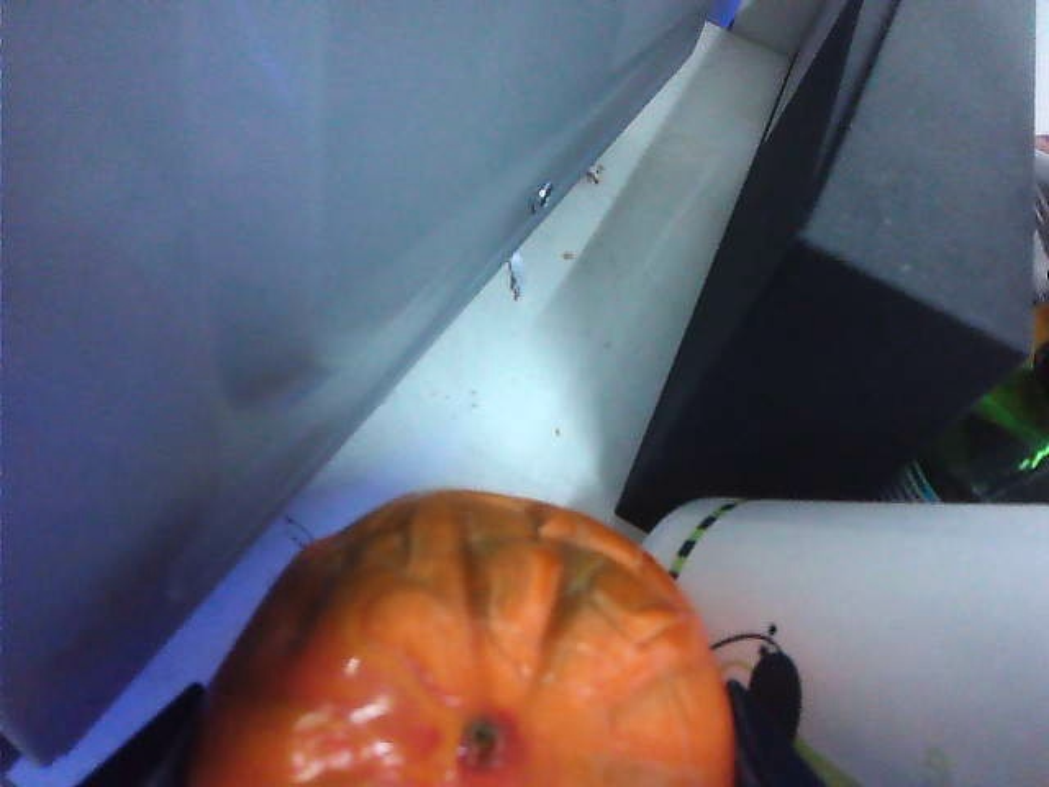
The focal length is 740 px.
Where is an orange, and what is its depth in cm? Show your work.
Location: (474, 650)
Edge pixels: (240, 638), (705, 638)
Size in pixels = 705 - 240 = 465 px
Physical size ≈ 5.7 cm
Depth = focal length * physical size / size in pixels = 740 * 5.7 / 465 = 9.1 cm
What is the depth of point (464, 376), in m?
0.182
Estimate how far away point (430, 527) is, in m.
0.094
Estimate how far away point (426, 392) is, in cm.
17.7
